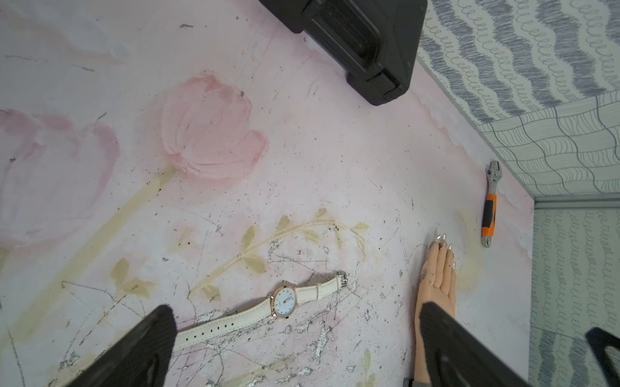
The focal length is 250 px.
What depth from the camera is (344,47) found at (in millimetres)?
318

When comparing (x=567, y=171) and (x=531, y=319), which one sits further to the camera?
(x=531, y=319)

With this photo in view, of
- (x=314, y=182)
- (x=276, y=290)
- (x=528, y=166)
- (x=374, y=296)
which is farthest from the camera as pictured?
(x=528, y=166)

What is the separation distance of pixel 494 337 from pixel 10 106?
0.79 m

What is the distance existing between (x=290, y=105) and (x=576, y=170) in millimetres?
770

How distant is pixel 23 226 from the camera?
0.18 m

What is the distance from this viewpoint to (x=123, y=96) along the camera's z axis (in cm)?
21.4

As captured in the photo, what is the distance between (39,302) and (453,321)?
0.865 ft

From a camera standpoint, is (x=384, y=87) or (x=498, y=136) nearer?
(x=384, y=87)

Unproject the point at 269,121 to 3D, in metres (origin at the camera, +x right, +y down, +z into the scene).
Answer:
(-0.049, -0.081, 0.296)

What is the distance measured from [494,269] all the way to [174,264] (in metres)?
0.64

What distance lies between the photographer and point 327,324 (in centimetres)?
32.5

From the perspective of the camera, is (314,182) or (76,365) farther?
(314,182)

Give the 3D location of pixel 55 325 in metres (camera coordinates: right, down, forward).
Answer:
(-0.189, 0.092, 0.184)

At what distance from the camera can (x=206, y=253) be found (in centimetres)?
24.8

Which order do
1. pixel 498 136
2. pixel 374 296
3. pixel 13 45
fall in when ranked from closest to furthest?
pixel 13 45 → pixel 374 296 → pixel 498 136

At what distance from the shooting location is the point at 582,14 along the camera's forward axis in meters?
0.38

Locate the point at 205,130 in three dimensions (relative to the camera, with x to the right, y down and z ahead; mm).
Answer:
(-108, -61, 253)

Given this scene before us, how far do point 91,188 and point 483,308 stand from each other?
2.211 feet

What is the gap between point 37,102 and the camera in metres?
0.18

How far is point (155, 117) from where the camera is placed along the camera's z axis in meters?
0.23

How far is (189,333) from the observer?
0.23 m

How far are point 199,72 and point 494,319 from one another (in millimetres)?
698
